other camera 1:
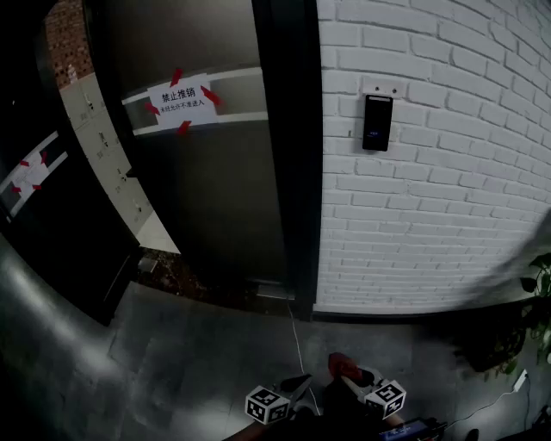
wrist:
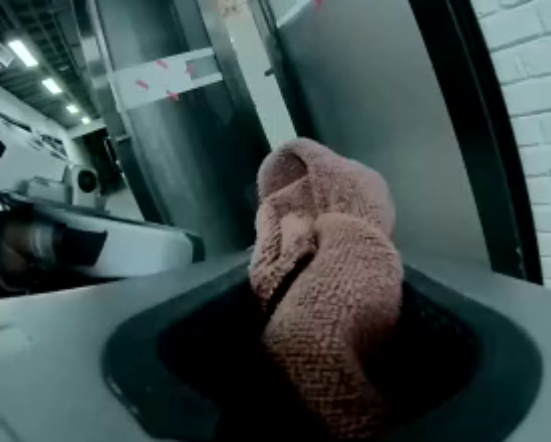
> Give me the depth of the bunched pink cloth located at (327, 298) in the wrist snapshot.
Maybe 88 millimetres.
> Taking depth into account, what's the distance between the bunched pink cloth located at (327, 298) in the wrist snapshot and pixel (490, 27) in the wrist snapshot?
Close to 542 millimetres.
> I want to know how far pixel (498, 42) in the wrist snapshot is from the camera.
359 millimetres or so.
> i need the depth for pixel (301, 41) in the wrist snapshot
The camera is 1038 millimetres from pixel (301, 41) in the wrist snapshot.
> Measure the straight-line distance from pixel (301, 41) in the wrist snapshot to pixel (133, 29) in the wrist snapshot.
That's roughly 1286 millimetres.
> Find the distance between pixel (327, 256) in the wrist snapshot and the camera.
Estimated at 94 millimetres.
